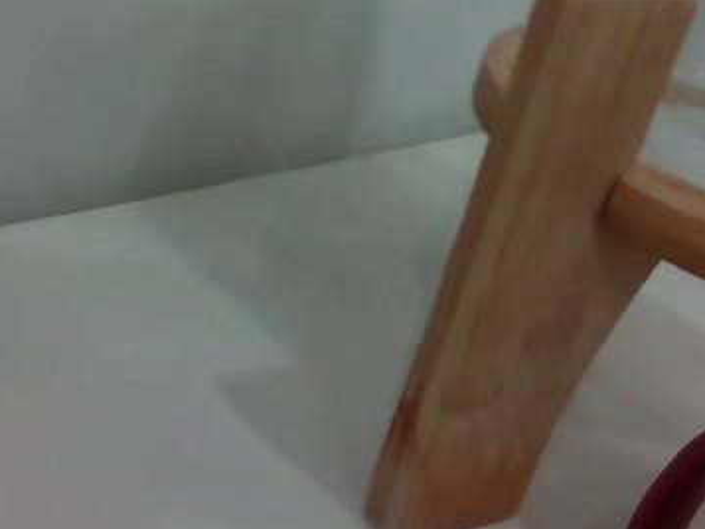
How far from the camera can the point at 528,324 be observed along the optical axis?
271mm

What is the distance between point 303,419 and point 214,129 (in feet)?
0.459

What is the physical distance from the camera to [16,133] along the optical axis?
36.4cm

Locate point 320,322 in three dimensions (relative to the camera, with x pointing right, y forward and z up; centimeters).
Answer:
(-1.0, 37.0, -1.8)

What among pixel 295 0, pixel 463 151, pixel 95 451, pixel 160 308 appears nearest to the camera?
pixel 95 451

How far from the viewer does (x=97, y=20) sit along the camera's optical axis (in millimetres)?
363

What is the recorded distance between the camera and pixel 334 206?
0.442 metres

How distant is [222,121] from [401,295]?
0.304ft

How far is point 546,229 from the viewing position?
25.8 cm

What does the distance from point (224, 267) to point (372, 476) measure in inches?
4.30

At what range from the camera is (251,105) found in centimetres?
43.5

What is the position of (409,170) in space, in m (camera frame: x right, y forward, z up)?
(0.023, 0.488, 0.038)

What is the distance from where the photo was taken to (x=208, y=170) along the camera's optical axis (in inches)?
17.22

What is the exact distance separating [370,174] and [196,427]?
7.41 inches

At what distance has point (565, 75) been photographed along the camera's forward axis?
0.238 m

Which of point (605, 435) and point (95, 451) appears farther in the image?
point (605, 435)

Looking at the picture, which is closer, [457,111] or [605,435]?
[605,435]
